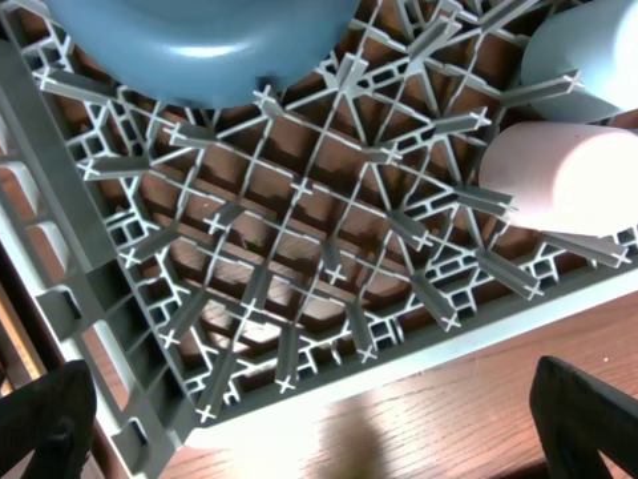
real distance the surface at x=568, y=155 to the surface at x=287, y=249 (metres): 0.198
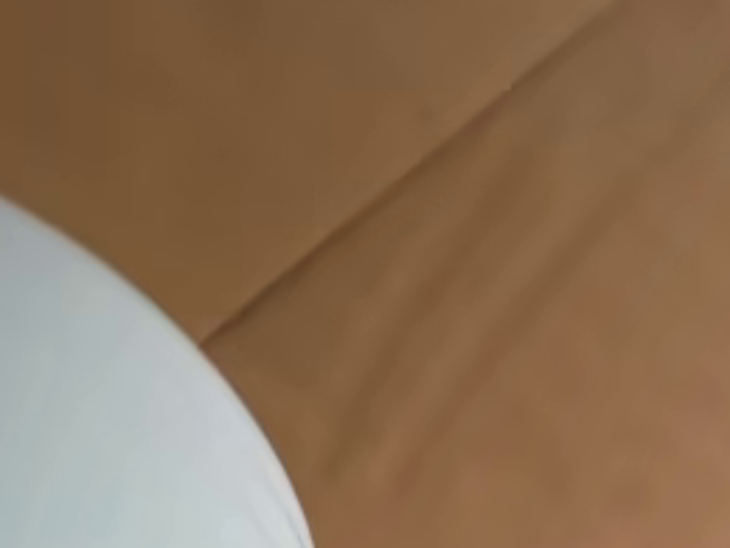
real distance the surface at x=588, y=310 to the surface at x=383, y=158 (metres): 0.097
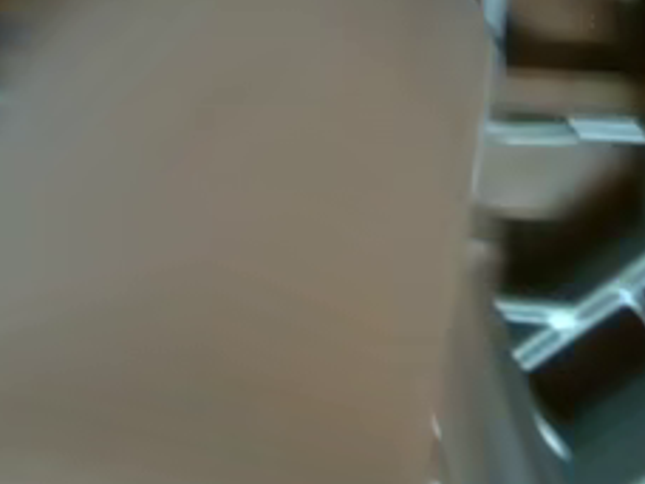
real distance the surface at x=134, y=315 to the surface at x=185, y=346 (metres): 0.006
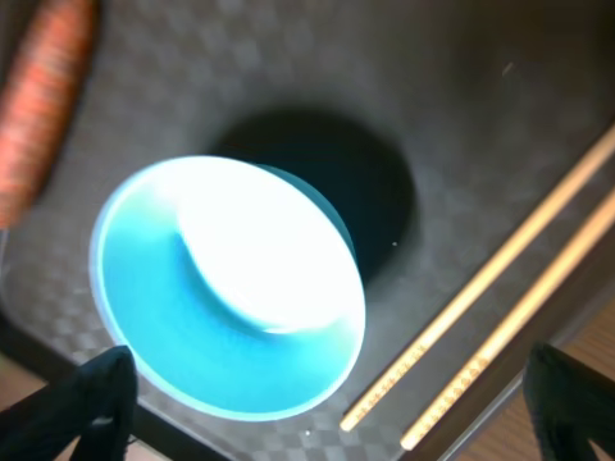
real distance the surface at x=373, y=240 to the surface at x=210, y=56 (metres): 0.111
